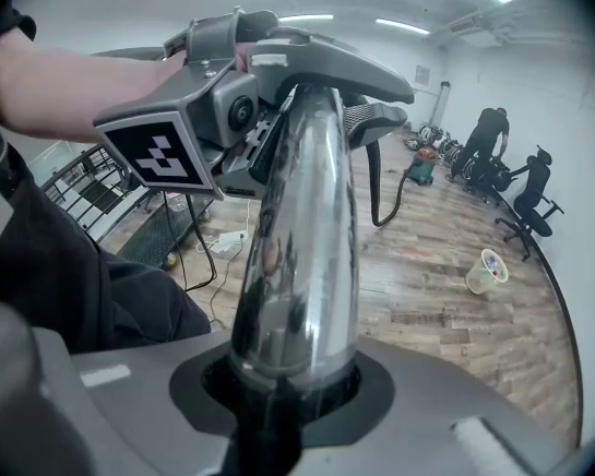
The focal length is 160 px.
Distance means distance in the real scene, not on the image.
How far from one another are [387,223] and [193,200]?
5.855 feet

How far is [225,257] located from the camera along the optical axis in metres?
1.133

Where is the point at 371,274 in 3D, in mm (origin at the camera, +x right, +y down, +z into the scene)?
(498, 240, 1047)

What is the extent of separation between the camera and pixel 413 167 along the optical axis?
6.229 ft

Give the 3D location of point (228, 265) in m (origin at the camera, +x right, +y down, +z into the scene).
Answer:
(-0.479, 0.194, 1.083)

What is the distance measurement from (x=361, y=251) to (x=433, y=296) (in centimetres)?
59.5

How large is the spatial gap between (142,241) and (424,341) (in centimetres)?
205.0

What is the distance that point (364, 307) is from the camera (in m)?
0.897

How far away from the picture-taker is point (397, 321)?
0.827 metres

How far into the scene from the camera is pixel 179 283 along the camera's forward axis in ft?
3.175

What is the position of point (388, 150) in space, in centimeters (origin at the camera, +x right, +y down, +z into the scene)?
(180.3, -173.3, 287.2)

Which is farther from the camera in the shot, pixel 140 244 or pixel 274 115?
pixel 140 244

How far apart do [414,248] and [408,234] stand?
16.2 centimetres

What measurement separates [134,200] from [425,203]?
3.647m

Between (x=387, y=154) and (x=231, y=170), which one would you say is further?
(x=387, y=154)

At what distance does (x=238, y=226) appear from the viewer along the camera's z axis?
53.43 inches

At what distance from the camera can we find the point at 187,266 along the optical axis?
1.067m

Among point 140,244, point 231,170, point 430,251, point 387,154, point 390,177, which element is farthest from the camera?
point 387,154

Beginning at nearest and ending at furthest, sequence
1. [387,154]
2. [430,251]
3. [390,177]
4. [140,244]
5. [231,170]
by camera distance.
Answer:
[231,170]
[140,244]
[430,251]
[390,177]
[387,154]

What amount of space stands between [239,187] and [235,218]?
4.635 ft

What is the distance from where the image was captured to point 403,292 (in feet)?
3.116

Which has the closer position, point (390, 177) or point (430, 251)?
point (430, 251)

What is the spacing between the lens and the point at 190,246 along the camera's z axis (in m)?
1.203
